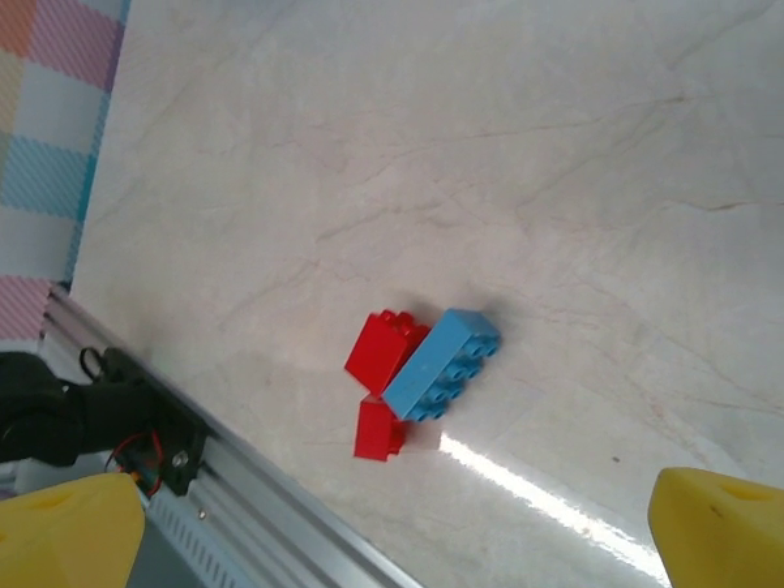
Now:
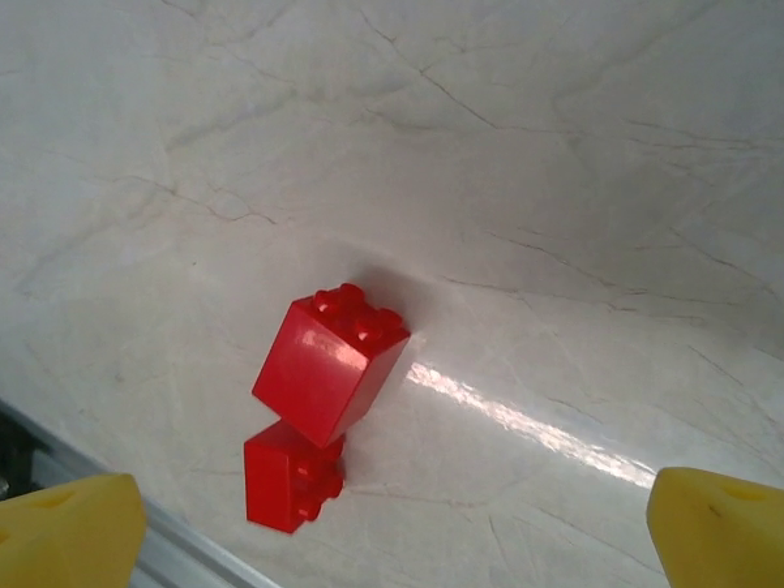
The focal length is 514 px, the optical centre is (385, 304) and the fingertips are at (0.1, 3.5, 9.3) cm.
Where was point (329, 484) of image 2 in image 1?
[396, 440]
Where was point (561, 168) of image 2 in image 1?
[519, 244]
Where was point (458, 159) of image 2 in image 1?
[467, 241]
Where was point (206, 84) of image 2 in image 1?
[341, 206]
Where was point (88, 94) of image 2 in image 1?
[278, 213]
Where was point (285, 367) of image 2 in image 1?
[363, 350]
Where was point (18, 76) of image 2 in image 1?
[243, 205]
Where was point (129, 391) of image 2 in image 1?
[273, 391]
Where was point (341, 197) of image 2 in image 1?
[405, 264]
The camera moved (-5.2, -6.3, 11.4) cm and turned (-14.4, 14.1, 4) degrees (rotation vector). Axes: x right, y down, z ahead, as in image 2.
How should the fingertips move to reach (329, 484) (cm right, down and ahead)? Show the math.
In image 1: (396, 440)
Lens distortion: small
Corrected for the turn = (396, 440) rotated by (14.4, -14.1, -4) degrees = (274, 312)
Shift in y = 312 - 484 = -172 px
Pixels from centre = 312 - 304 = 8 px
Depth = (focal length * move down - pixels from centre * move ahead) / shift = (514 * (-6.3) - 8 * 11.4) / (-172) = (-3238.2 - 91.2) / (-172) = -3329.4 / (-172) = 19.4 cm
Right of the camera = (x - centre x) * depth / focal length = (329 - 385) * 19.4 / 514 = -2.1 cm
Down from the camera = (y - centre y) * depth / focal length = (484 - 304) * 19.4 / 514 = 6.8 cm
From the fingertips = (right, down, depth) - fingertips = (-2.1, 6.8, 19.4) - (0.1, 3.5, 9.3) = (-2.2, 3.3, 10.1) cm
Between the fingers? no
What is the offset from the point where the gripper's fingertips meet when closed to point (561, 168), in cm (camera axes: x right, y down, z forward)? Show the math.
In image 1: (519, 244)
Lens distortion: small
Corrected for the turn = (519, 244) rotated by (14.4, -14.1, -4) degrees = (384, 105)
Shift in x = 384 - 561 = -177 px
Pixels from centre = 384 - 385 = -1 px
Depth = (focal length * move right - pixels from centre * move ahead) / shift = (514 * (-5.2) - (-1) * 11.4) / (-177) = (-2672.8 - (-11.4)) / (-177) = -2661.4 / (-177) = 15.0 cm
Right of the camera = (x - centre x) * depth / focal length = (561 - 385) * 15.0 / 514 = 5.1 cm
Down from the camera = (y - centre y) * depth / focal length = (168 - 304) * 15.0 / 514 = -4.0 cm
From the fingertips = (right, down, depth) - fingertips = (5.1, -4.0, 15.0) - (0.1, 3.5, 9.3) = (5.0, -7.5, 5.7) cm
Between the fingers? no
